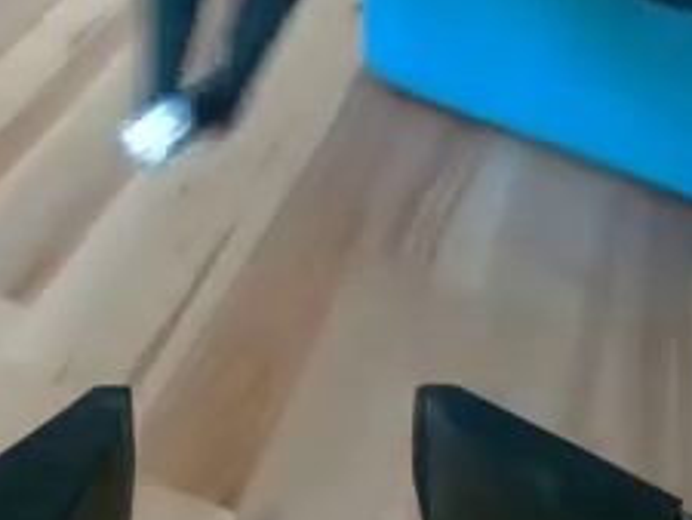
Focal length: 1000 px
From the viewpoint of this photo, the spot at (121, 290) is 13.1 in away.
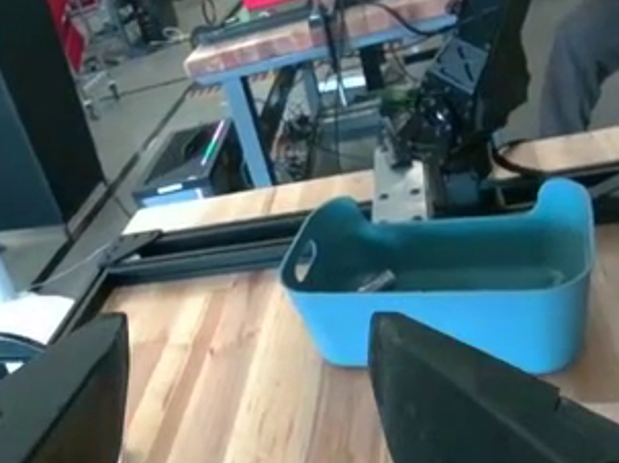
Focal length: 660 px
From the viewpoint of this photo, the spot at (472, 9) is 20.2 in away.
